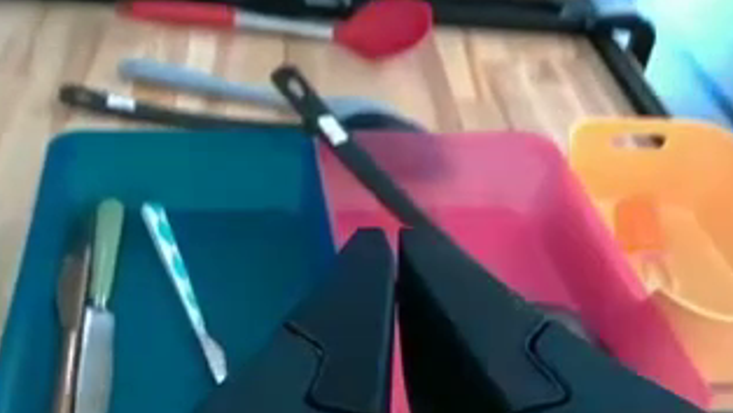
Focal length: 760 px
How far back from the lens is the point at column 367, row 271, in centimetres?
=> 9.1 centimetres or so.
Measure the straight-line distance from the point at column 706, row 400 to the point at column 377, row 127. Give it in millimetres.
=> The distance is about 345 millimetres.
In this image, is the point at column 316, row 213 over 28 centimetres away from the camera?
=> yes
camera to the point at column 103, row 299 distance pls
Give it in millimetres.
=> Around 500 millimetres.
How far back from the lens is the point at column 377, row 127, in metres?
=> 0.664 metres or so.
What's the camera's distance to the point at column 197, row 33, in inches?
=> About 30.4 inches from the camera.
